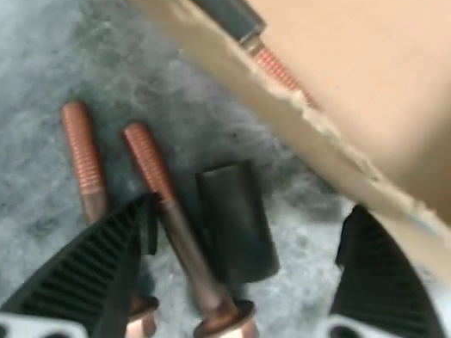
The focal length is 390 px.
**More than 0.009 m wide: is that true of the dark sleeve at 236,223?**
Yes

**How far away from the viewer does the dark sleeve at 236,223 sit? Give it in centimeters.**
Approximately 11.8 cm

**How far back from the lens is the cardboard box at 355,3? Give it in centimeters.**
Approximately 13.6 cm

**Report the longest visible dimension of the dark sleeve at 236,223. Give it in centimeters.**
Approximately 3.6 cm

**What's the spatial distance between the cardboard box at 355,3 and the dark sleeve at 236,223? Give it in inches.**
Approximately 3.4 in

